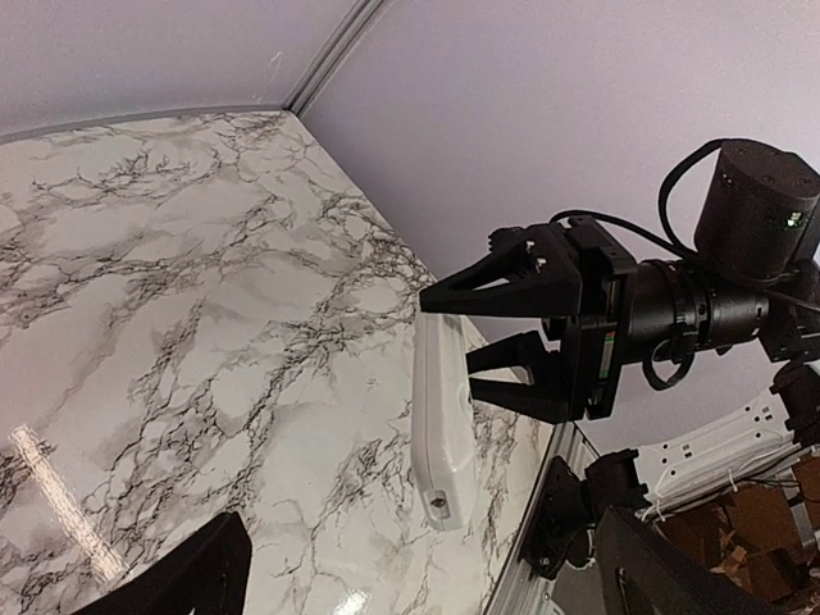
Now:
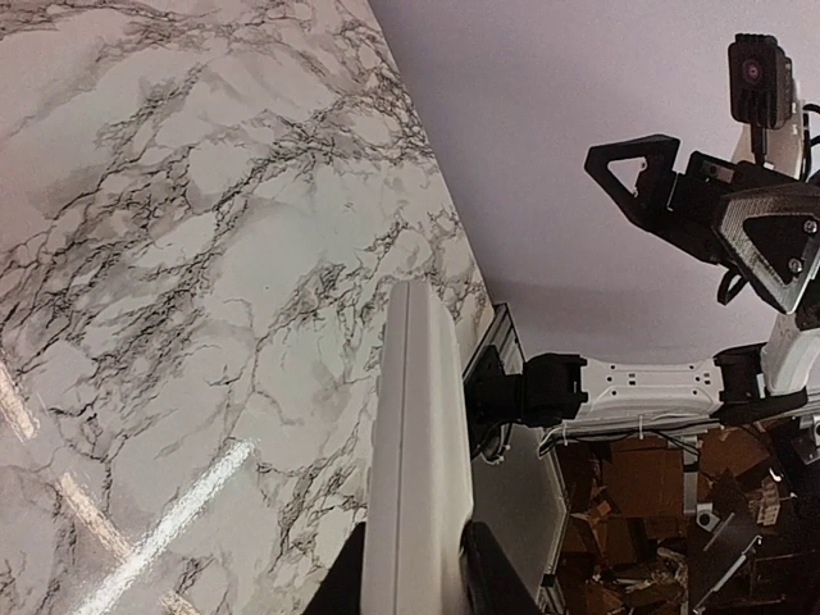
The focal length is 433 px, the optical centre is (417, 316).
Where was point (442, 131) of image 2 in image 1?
[450, 268]
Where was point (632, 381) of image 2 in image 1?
[687, 453]
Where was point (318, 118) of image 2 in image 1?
[321, 310]
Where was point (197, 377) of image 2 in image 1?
[262, 573]
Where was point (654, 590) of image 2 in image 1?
[817, 612]
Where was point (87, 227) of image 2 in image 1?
[140, 471]
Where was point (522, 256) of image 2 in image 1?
hidden
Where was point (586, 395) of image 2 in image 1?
[645, 486]
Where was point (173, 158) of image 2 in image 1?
[197, 394]
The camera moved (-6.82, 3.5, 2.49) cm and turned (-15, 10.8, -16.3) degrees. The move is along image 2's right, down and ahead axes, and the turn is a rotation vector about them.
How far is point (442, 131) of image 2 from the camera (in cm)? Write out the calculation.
Match in image 1: (450, 268)
Lens distortion: too large to triangulate
Depth ≈ 64.1 cm
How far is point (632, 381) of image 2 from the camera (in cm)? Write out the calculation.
Match in image 1: (687, 453)
Lens distortion: too large to triangulate
Depth ≈ 48.2 cm
